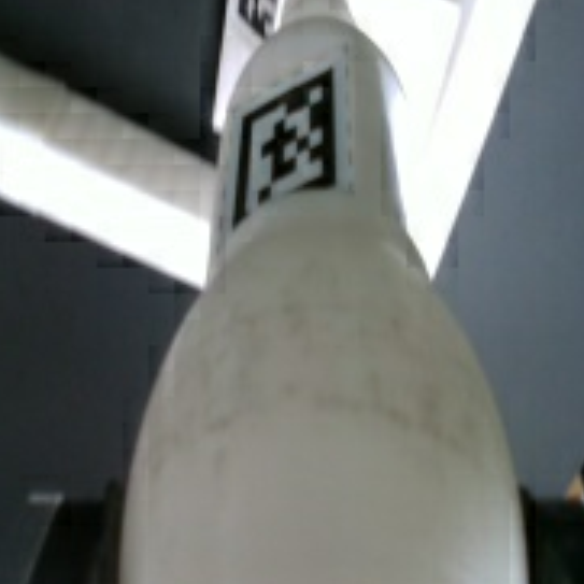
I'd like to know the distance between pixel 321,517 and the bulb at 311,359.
1.2 centimeters

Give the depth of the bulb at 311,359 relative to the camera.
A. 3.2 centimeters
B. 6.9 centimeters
B. 6.9 centimeters

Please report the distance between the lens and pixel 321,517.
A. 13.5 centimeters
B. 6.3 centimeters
B. 6.3 centimeters

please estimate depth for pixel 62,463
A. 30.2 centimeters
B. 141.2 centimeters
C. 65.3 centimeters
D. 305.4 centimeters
A. 30.2 centimeters

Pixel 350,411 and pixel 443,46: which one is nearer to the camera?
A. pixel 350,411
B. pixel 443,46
A. pixel 350,411

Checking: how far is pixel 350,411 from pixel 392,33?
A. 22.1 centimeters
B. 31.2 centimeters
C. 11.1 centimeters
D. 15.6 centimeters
D. 15.6 centimeters

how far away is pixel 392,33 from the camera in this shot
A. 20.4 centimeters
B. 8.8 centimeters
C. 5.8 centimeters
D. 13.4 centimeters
A. 20.4 centimeters

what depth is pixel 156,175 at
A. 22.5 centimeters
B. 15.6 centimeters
A. 22.5 centimeters

